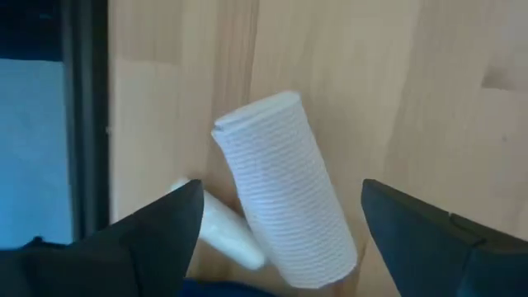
Figure out the three-component gripper-frame offset to the white gauze roll at (262, 135). Use centimetres.
1.1 cm to the left, 1.5 cm up, 2.8 cm forward
